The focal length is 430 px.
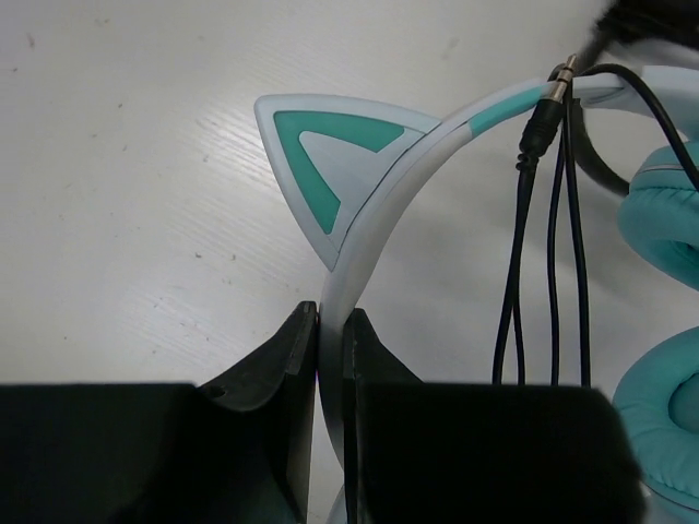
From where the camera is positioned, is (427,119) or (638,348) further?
(638,348)

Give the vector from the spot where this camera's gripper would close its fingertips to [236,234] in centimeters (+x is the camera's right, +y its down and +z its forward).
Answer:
(-7.4, -3.9, 15.6)

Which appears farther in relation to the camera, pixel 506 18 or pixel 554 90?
pixel 506 18

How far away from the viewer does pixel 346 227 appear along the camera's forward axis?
0.122 m

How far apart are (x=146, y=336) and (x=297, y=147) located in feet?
0.828

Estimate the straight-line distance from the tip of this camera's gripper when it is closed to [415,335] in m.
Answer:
0.179

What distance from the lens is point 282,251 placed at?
30.8cm

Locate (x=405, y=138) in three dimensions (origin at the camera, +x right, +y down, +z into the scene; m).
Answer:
(0.016, -0.035, 0.119)

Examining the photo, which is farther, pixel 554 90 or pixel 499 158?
pixel 499 158

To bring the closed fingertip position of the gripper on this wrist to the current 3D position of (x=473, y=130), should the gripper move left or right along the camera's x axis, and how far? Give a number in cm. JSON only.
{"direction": "right", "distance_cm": 4.0}

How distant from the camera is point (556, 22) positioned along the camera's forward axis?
29.0 cm

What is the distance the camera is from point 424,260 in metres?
0.309

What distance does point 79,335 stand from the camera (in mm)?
314

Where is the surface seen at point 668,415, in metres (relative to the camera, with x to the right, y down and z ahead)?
(0.124, 0.058, 0.165)

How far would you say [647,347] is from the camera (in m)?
0.319

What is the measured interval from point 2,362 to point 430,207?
33.6 centimetres

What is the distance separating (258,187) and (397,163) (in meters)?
0.200

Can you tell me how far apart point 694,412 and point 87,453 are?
0.201 m

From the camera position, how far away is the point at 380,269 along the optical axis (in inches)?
12.19

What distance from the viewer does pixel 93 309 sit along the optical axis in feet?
1.022

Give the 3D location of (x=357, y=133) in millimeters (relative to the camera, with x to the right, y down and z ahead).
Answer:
(2, -37, 119)

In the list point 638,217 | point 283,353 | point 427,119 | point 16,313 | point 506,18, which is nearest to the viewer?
point 283,353

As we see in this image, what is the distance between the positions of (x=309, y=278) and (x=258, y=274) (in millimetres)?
37

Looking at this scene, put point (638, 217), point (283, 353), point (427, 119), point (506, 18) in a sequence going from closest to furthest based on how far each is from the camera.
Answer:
1. point (283, 353)
2. point (427, 119)
3. point (638, 217)
4. point (506, 18)

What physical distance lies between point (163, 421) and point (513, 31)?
0.334 meters

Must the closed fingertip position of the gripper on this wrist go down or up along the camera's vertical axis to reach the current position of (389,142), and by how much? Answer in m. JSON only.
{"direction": "up", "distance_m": 0.051}

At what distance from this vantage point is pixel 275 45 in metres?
0.290
